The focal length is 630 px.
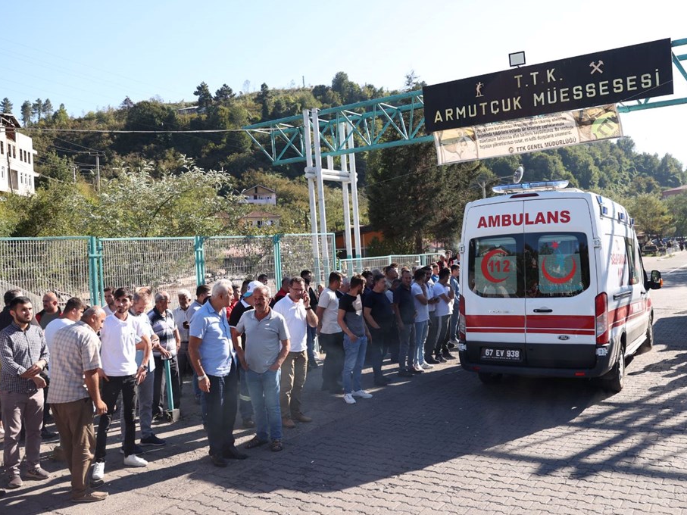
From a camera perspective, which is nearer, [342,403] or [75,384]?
[75,384]

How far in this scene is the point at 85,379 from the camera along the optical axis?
527 cm

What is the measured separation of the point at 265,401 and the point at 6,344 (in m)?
2.54

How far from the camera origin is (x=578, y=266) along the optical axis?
25.7ft

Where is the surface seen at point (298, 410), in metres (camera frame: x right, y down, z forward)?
(-0.55, 1.86, 7.69)

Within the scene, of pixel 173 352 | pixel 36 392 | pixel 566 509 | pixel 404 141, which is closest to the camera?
pixel 566 509

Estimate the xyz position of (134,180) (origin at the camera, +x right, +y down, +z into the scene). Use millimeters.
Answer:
(-8713, -3207, 26443)

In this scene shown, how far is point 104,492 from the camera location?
5468mm

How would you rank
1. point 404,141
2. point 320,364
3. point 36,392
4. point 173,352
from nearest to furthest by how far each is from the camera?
point 36,392
point 173,352
point 320,364
point 404,141

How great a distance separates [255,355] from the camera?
21.5ft

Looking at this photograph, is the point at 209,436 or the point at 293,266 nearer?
the point at 209,436

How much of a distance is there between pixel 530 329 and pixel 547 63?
7396 mm

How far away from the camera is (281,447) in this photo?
21.8 feet

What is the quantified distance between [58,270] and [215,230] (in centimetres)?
1703

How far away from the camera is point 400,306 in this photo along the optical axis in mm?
10244

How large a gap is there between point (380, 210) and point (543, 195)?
32648 mm

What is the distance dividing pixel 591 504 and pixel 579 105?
9.92m

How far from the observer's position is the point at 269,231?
25.7 m

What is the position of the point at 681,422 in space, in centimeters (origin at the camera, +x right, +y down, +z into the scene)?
(381, 186, 706)

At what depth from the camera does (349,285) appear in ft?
29.1

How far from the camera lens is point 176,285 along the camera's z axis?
34.4 ft

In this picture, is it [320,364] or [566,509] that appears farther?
[320,364]

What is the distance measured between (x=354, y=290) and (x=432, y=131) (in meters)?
7.23
